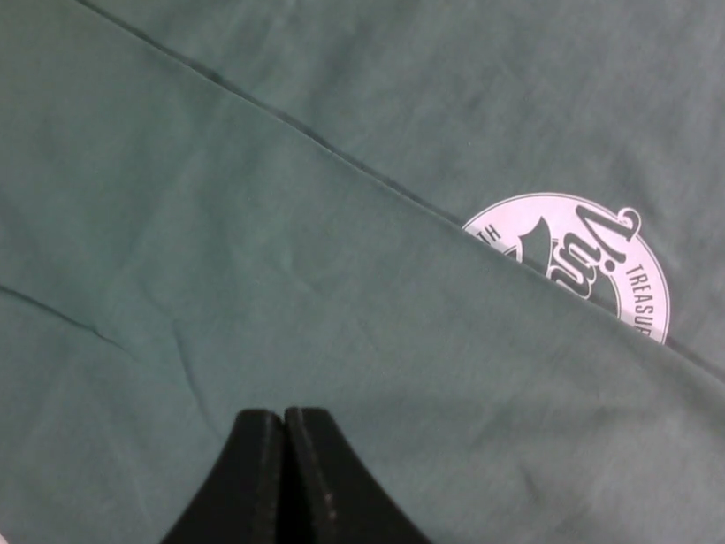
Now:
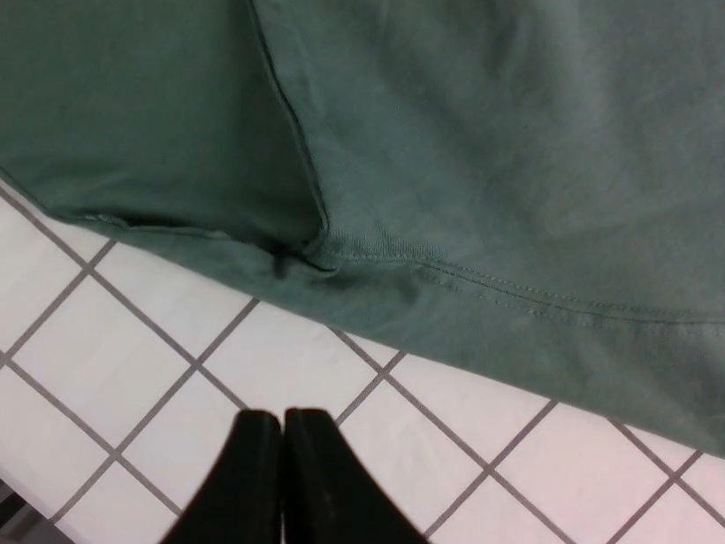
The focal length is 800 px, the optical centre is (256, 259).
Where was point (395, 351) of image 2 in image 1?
hidden
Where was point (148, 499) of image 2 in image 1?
out of view
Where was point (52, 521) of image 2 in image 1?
out of view
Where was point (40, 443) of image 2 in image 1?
out of view
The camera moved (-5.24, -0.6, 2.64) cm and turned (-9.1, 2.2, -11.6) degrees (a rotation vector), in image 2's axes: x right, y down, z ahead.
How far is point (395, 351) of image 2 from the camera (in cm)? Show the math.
In image 1: hidden, so can't triangulate
Depth by eye ≈ 26.5 cm
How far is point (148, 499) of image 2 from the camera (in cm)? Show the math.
In image 1: out of view, so can't triangulate
Depth by eye ≈ 26.7 cm
